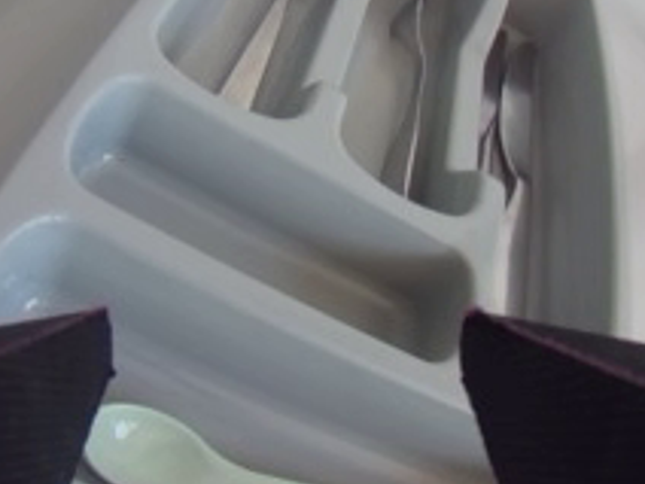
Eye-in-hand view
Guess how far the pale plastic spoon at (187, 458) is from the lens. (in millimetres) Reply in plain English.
Roughly 179 mm.

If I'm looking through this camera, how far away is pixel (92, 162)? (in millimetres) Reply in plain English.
Looks like 197 mm.

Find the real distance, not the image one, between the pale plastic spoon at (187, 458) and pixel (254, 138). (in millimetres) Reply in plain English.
Approximately 92 mm.

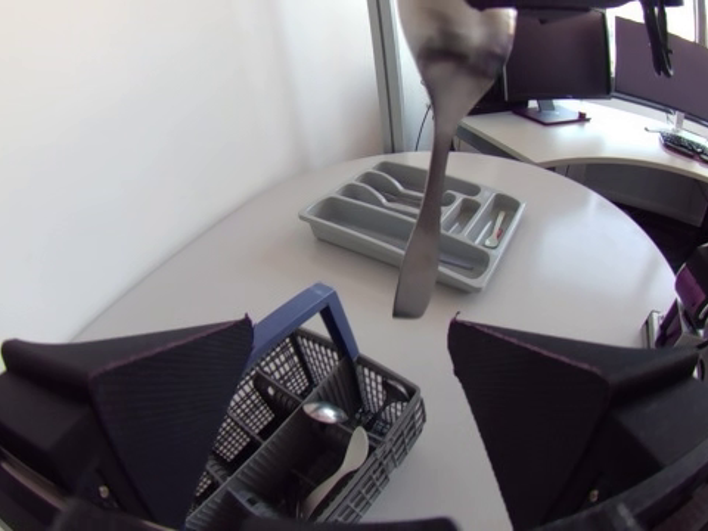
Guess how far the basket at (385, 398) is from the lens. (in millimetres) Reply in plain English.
Roughly 264 mm.

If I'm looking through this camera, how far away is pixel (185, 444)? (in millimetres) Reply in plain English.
Looks like 64 mm.

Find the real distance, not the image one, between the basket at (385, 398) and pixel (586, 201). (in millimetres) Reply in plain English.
Approximately 680 mm.

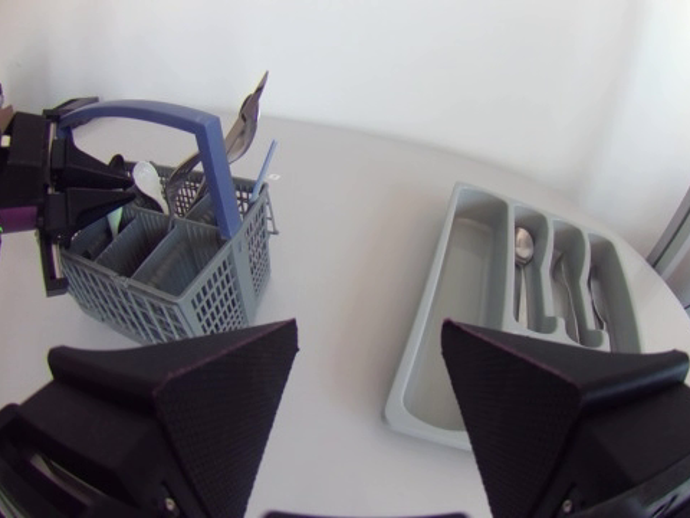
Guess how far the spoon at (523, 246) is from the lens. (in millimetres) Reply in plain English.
Roughly 414 mm.

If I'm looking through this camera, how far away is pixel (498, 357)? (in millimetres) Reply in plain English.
Looks like 72 mm.

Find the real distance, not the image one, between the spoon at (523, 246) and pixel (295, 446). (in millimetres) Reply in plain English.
Approximately 385 mm.

